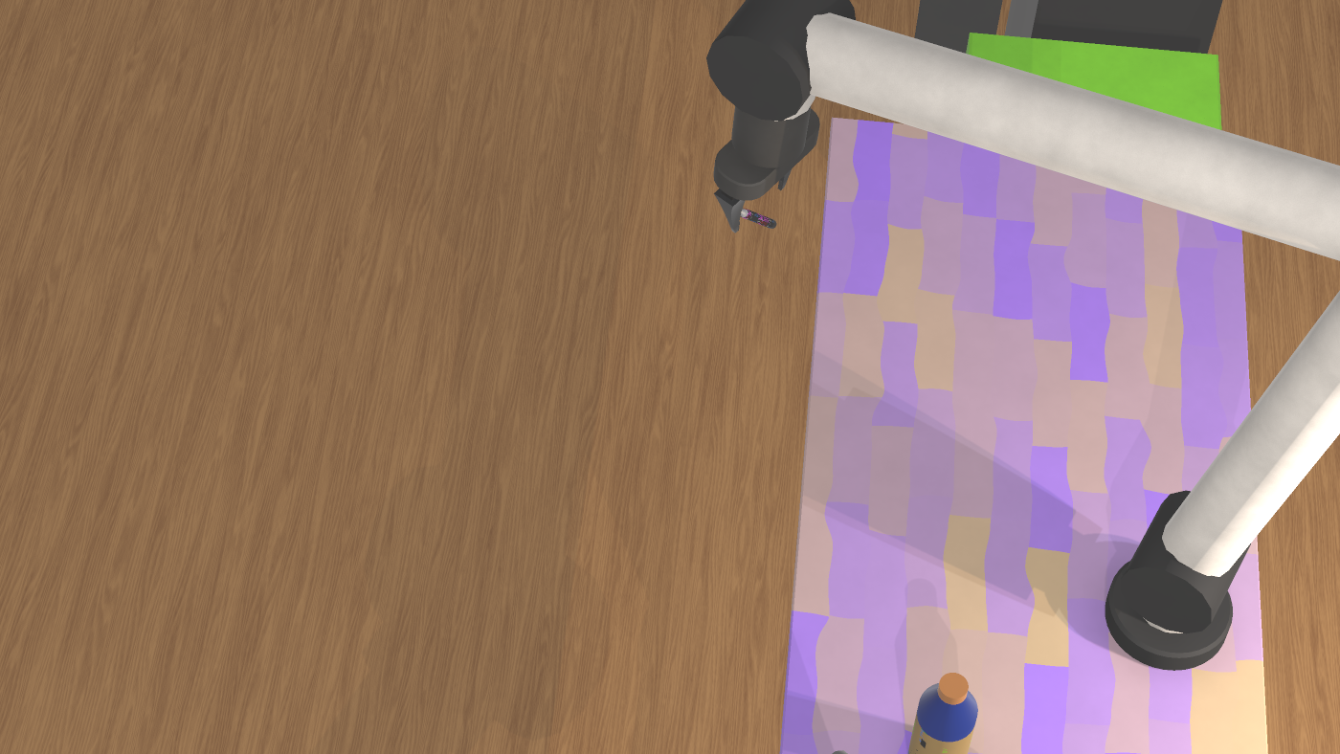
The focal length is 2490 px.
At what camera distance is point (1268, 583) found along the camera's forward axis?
3.54m

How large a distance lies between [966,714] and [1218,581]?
1.030 feet

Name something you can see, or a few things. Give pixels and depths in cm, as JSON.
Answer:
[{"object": "pen", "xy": [758, 218], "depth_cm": 261.6}]

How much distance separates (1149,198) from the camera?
2.25 m

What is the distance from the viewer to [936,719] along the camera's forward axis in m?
2.55

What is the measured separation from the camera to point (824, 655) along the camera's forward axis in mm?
2730

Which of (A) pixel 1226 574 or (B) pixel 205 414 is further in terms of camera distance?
(B) pixel 205 414

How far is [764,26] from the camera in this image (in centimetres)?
234.0

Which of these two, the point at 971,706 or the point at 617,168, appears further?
the point at 617,168

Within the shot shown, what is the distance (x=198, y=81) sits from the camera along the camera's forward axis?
4062 mm

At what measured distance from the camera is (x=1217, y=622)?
8.952 ft

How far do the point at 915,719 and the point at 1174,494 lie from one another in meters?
0.38

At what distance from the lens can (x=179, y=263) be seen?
3836 mm

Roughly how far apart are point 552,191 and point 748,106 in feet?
5.12

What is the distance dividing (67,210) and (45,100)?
23.9cm

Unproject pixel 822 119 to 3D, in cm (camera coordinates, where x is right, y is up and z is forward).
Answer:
(24.8, 41.9, 405.1)

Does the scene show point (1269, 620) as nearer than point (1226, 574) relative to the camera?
No

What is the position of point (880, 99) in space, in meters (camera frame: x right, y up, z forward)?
(0.196, 0.260, 2.328)
